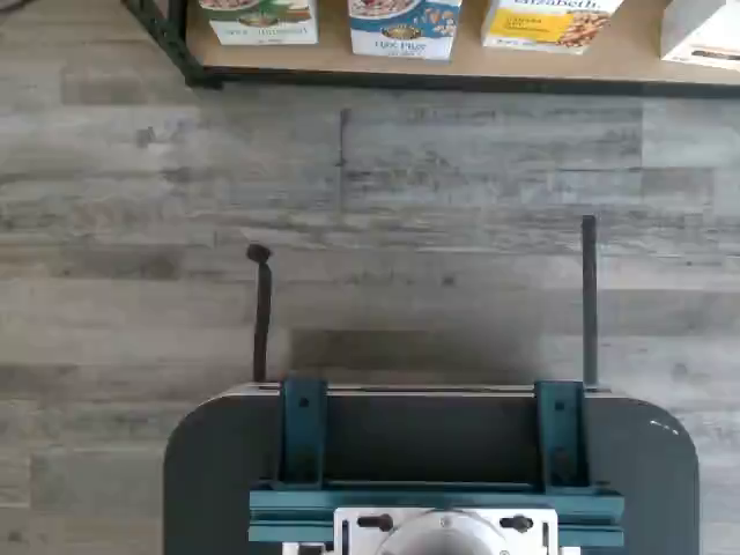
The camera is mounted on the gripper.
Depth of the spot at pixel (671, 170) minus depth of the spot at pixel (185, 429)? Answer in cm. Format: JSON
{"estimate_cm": 32.4}
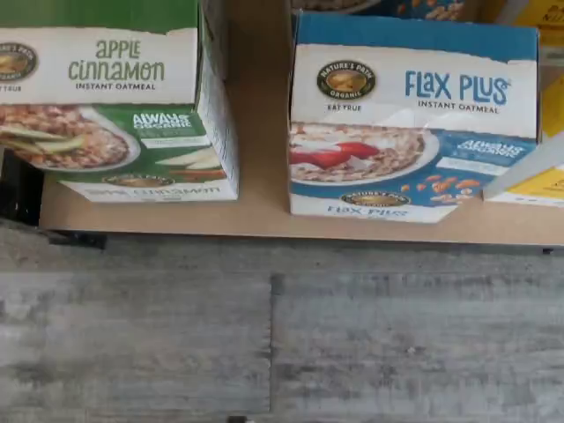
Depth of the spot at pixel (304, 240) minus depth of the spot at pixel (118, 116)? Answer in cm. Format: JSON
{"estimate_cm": 26.5}
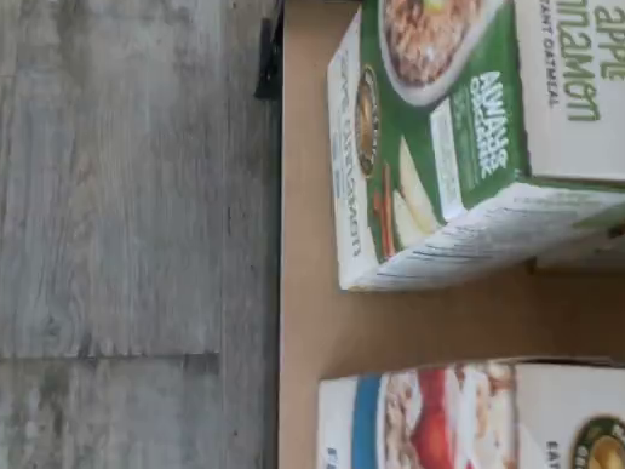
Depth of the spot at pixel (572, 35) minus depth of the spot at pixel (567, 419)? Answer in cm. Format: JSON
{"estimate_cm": 2.8}
